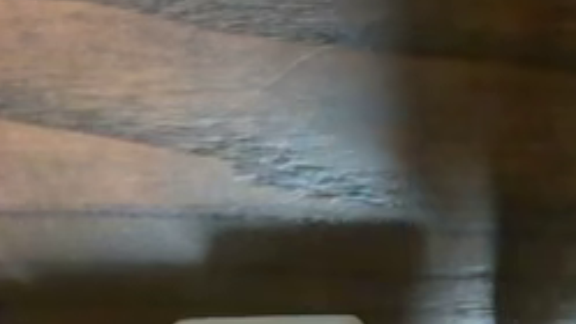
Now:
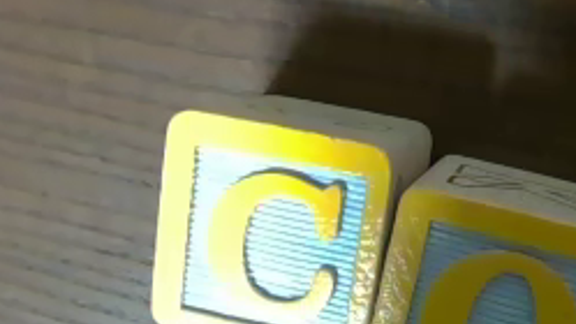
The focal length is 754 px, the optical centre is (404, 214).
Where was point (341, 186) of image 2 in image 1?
out of view
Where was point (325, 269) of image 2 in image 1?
out of view
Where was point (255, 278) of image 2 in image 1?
out of view
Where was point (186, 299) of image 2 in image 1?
out of view
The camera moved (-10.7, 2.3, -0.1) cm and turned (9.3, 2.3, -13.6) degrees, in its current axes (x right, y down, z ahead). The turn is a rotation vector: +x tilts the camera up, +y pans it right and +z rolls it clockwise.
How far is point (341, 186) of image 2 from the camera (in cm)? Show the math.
In image 1: out of view, so can't triangulate
Estimated depth ~ 9.1 cm
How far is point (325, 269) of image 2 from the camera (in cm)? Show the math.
In image 1: out of view, so can't triangulate
Estimated depth ~ 9.3 cm
